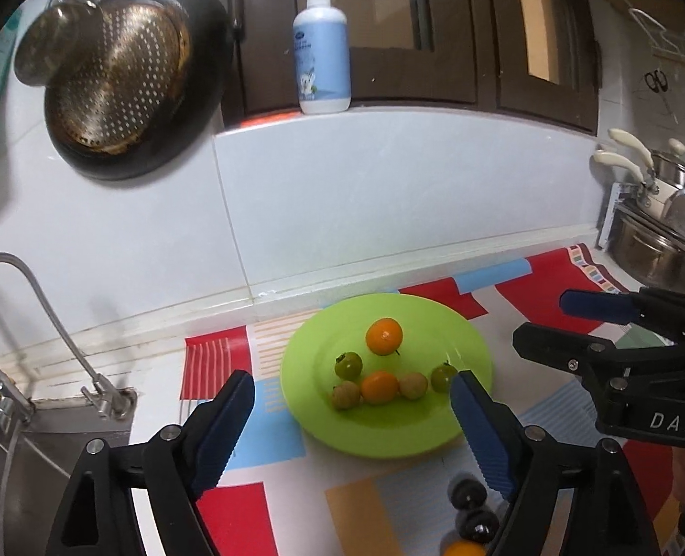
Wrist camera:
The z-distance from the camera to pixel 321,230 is 34.0 cm.
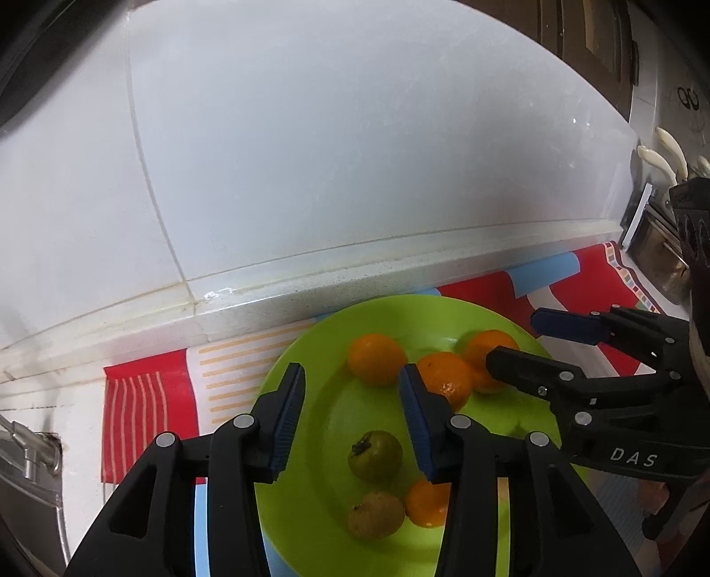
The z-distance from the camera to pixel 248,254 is 16.6 cm.
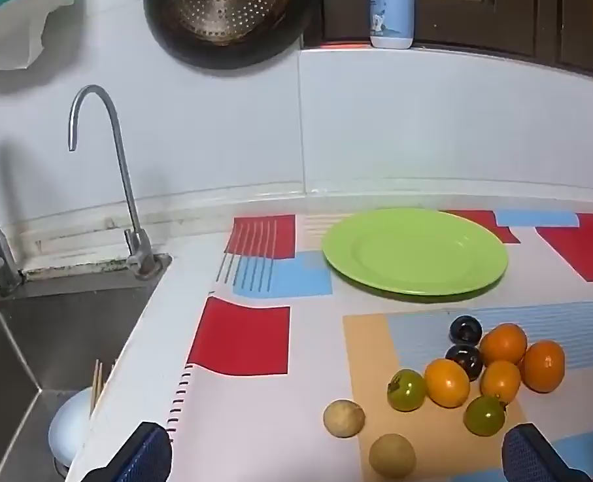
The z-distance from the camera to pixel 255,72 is 49.7 cm.
